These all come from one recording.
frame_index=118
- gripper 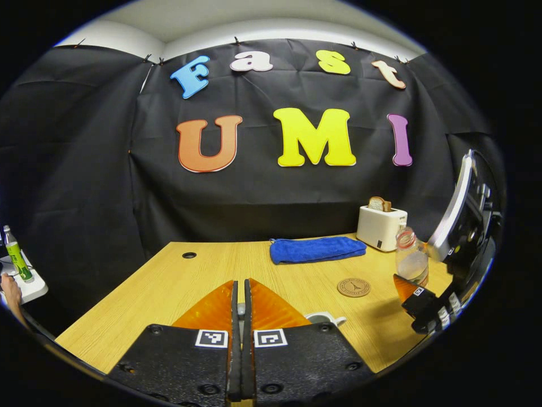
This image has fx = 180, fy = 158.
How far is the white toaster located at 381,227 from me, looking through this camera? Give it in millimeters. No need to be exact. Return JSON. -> {"value_mm": 575}
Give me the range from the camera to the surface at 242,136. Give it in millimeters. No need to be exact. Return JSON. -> {"value_mm": 717}
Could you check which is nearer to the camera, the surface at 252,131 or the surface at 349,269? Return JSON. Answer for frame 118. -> {"value": "surface at 349,269"}
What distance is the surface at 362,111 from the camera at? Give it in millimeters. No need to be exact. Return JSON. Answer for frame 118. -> {"value_mm": 694}
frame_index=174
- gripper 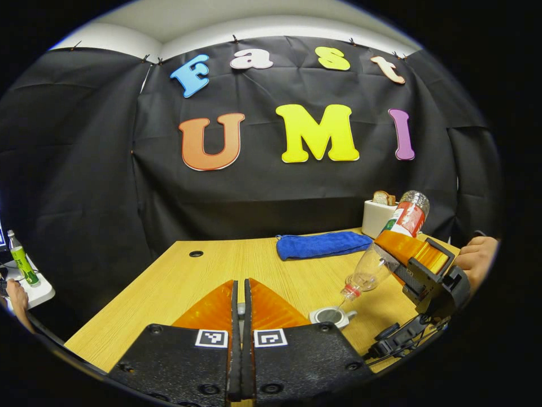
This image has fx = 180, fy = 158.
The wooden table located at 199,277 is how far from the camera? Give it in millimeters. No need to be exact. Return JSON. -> {"value_mm": 429}
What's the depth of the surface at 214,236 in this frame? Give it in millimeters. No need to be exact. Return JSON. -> {"value_mm": 754}
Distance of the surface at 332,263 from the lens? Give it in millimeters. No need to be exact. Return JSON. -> {"value_mm": 512}
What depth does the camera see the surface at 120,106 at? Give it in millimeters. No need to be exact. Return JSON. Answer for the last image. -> {"value_mm": 537}
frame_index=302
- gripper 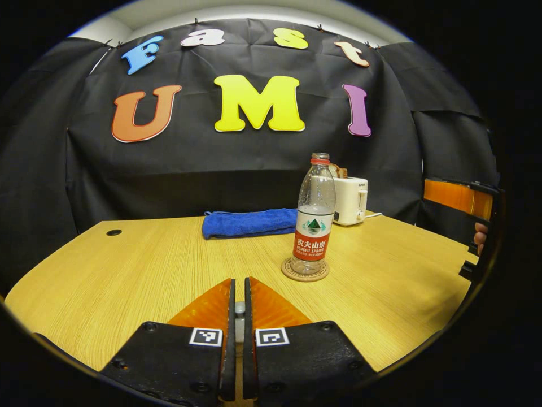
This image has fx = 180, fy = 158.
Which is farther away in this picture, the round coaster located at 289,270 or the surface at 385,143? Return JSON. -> {"value": "surface at 385,143"}
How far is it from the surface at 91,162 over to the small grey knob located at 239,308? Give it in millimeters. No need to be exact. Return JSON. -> {"value_mm": 835}
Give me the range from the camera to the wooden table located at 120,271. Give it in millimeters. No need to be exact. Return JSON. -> {"value_mm": 226}
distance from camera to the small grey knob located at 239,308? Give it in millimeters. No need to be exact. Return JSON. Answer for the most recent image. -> {"value_mm": 97}
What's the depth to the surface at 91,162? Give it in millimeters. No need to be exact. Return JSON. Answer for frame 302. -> {"value_mm": 446}
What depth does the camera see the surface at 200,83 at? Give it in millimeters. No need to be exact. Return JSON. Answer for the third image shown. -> {"value_mm": 541}
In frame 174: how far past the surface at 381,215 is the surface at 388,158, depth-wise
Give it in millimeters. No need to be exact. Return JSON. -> {"value_mm": 100}
